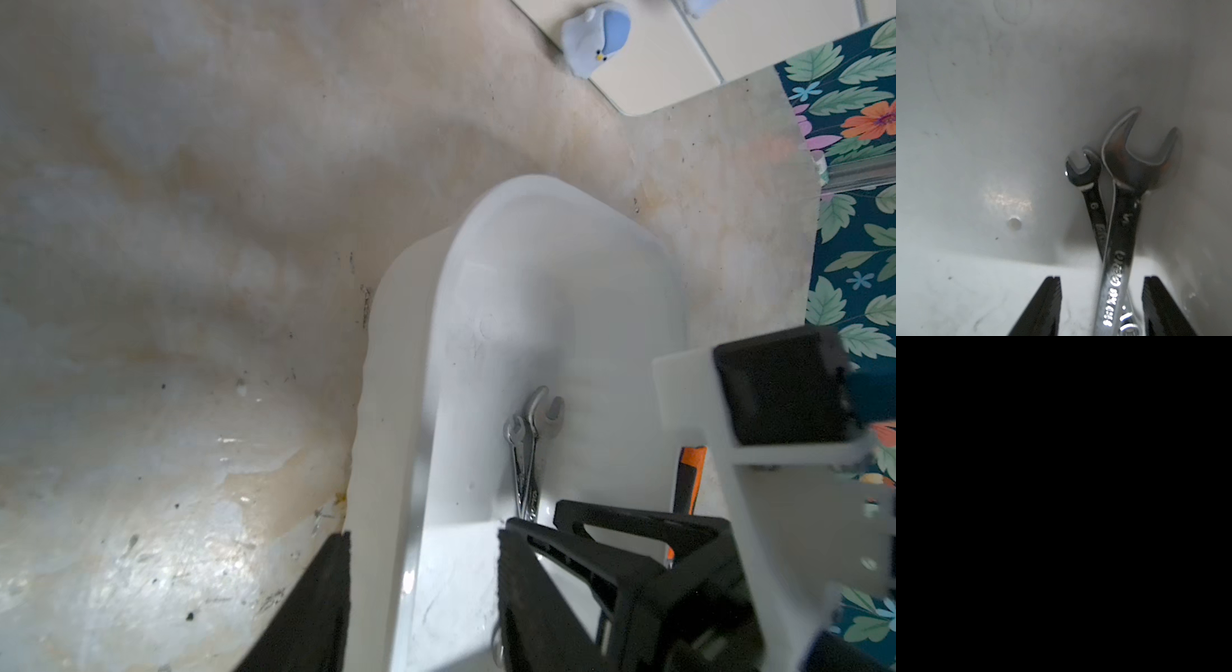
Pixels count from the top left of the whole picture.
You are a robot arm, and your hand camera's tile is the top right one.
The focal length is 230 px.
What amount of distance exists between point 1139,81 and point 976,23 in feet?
0.19

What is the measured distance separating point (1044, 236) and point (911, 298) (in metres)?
0.07

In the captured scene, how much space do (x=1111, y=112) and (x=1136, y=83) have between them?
0.01m

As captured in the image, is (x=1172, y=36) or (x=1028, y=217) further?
(x=1028, y=217)

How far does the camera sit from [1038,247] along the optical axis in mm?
104

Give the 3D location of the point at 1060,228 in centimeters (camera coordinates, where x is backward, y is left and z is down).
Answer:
(-10.0, 0.1, 2.4)

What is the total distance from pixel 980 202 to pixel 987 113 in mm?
35

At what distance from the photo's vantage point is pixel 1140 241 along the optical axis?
0.325 feet

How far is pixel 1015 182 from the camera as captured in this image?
3.74 inches

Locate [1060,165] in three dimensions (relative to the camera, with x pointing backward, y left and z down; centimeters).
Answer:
(-9.1, 0.1, -0.1)

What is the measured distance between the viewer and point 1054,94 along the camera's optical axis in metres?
0.08

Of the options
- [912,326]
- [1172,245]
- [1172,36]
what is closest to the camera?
[1172,36]

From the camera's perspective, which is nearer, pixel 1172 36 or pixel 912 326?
pixel 1172 36

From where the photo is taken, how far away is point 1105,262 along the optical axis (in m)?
0.10

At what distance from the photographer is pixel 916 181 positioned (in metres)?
0.10

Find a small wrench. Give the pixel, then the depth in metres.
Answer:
(1082, 171), 0.090 metres

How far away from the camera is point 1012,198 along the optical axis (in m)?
0.10

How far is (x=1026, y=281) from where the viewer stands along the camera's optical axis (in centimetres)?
11.0
